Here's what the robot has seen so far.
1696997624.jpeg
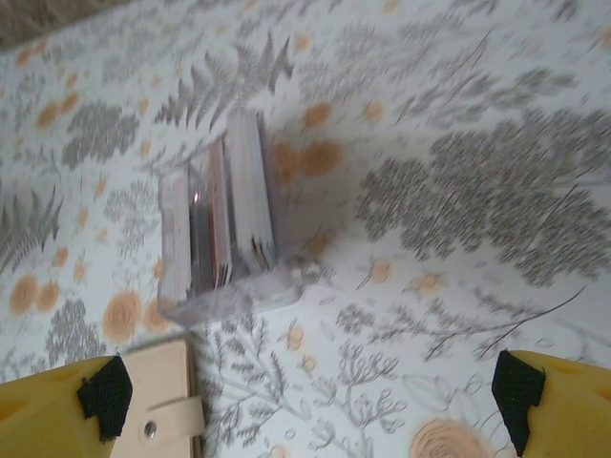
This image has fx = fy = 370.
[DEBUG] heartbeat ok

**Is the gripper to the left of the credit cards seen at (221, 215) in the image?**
No.

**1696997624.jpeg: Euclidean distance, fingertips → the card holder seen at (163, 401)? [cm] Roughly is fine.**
20 centimeters in a straight line.

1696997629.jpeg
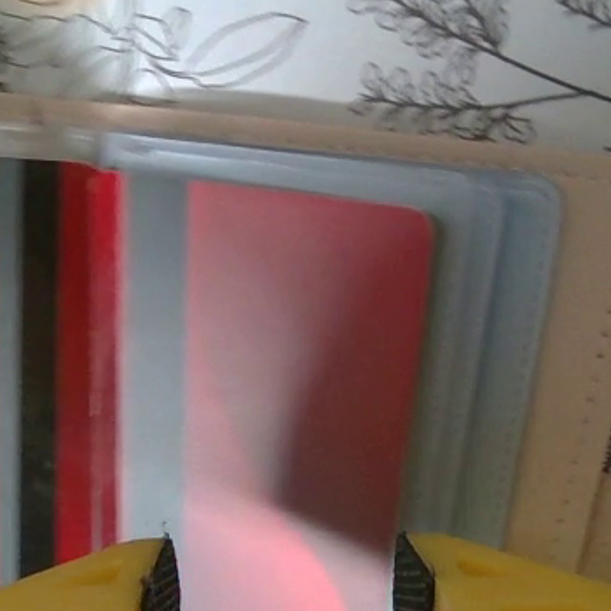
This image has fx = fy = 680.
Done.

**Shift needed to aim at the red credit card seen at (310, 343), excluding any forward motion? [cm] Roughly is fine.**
Shift it 0 centimeters right and 3 centimeters up.

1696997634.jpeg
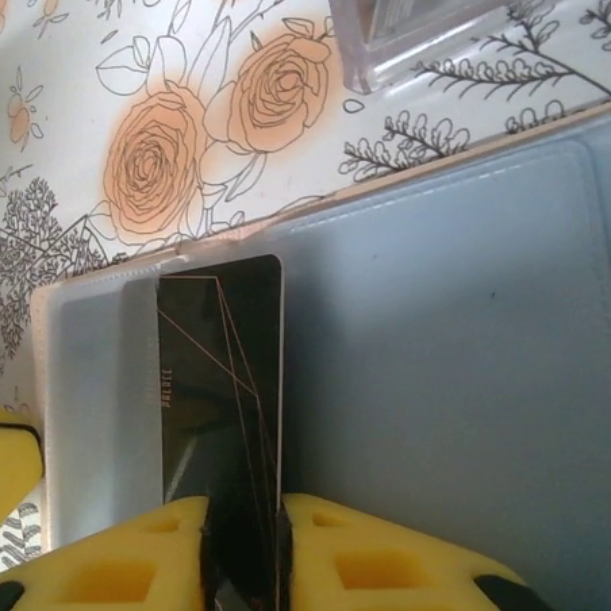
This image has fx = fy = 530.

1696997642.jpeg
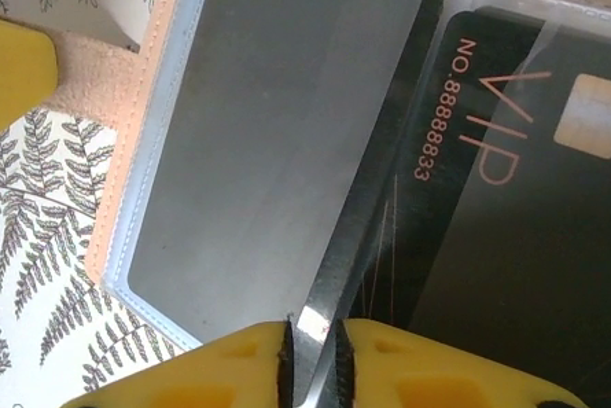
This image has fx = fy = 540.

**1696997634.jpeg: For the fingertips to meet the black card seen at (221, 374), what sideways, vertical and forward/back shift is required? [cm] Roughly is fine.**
Roughly 0 centimeters left, 2 centimeters up and 1 centimeter forward.

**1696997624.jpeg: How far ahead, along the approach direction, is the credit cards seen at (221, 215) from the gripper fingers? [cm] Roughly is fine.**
About 13 centimeters, forward only.

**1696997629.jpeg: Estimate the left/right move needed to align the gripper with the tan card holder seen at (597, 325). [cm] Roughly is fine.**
Estimate: 4 centimeters right.

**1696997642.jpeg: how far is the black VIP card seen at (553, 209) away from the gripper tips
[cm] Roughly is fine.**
That's about 5 centimeters.

